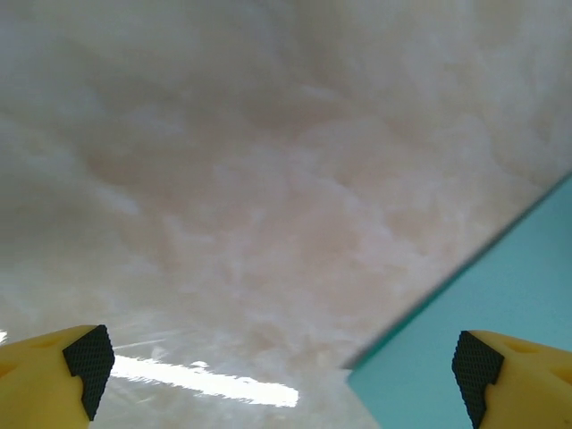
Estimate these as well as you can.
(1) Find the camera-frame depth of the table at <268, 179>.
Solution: It's 141 mm away.
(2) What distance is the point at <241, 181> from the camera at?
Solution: The camera is 137 mm from the point at <241, 181>.
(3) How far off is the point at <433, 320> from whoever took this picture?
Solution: The point at <433, 320> sits about 190 mm away.
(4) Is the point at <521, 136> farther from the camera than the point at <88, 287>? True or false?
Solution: true
